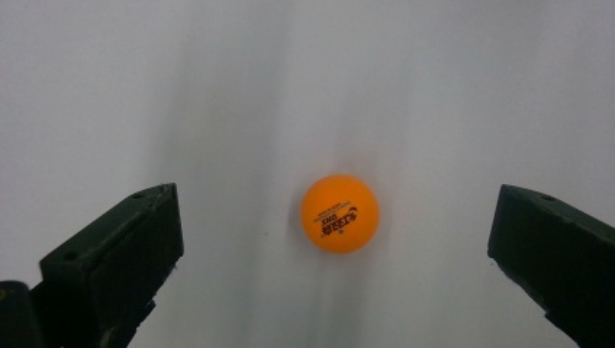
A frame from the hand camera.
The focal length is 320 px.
Point to the ball. Format: JSON
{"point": [341, 213]}

